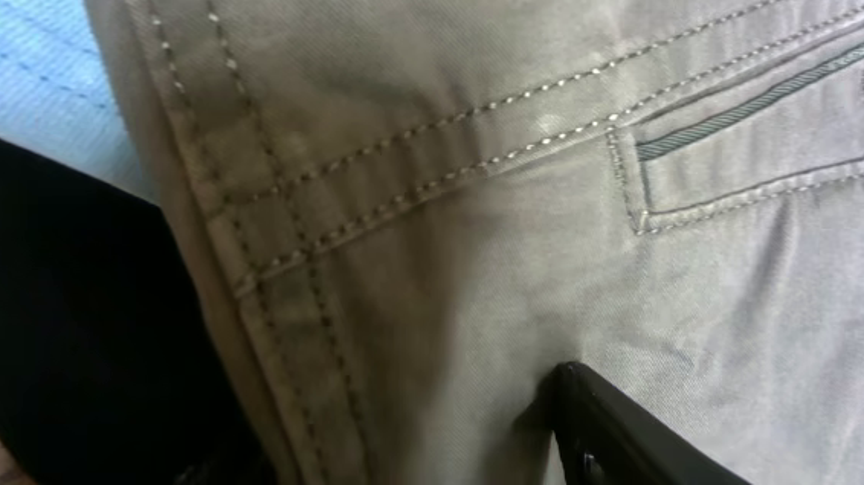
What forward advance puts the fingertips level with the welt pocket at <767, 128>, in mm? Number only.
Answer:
22
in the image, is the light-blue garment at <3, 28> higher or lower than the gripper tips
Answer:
Higher
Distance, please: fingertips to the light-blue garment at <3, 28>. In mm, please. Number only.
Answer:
86
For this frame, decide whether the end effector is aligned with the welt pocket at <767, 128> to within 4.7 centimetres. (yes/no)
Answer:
No
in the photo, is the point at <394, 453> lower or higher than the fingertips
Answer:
Lower
